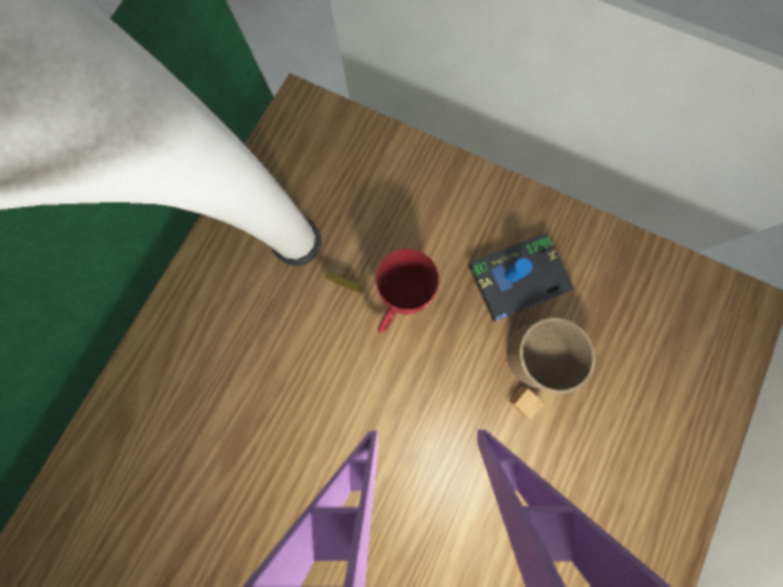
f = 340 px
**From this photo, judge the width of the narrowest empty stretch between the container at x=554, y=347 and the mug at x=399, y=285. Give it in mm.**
148 millimetres

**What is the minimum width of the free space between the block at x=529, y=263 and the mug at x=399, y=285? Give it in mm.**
79 millimetres

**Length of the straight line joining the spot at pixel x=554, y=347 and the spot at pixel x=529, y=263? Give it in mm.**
163 millimetres

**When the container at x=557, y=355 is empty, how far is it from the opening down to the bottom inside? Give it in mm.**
72 millimetres

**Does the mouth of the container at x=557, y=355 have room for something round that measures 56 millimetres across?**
yes

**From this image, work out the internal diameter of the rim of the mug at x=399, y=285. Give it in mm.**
90 millimetres

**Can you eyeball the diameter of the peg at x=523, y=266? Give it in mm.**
25 millimetres

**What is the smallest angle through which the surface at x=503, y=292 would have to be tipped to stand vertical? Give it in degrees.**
90 degrees

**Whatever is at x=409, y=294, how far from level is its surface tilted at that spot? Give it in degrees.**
0 degrees

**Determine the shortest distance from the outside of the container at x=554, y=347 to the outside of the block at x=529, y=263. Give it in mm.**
25 millimetres

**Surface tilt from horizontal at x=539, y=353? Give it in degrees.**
0 degrees

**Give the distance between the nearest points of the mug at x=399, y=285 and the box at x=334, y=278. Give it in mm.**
35 millimetres

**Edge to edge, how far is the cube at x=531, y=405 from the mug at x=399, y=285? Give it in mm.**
207 millimetres

